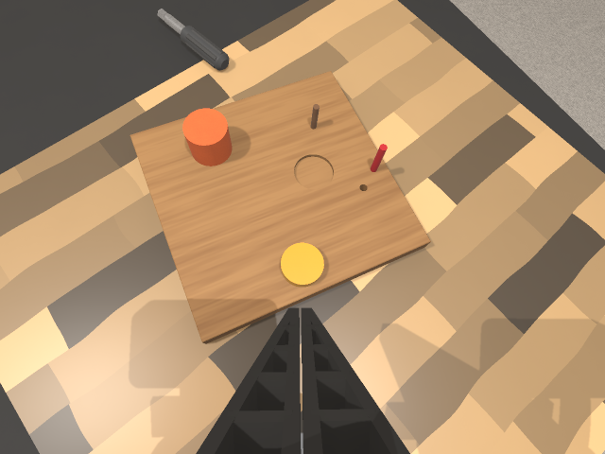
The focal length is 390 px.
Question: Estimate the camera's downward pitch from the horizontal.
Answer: 69 degrees

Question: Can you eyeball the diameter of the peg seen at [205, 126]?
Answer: 3.1 cm

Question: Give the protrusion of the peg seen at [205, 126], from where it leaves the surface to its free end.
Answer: 2.8 cm

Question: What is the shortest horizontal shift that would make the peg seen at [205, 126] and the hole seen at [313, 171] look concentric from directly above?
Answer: 8.0 cm

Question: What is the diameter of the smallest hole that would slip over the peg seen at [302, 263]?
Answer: 2.9 cm

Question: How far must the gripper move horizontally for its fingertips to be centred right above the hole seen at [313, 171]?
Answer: 12.6 cm

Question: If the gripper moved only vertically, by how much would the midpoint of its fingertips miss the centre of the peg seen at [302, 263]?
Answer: 5.1 cm

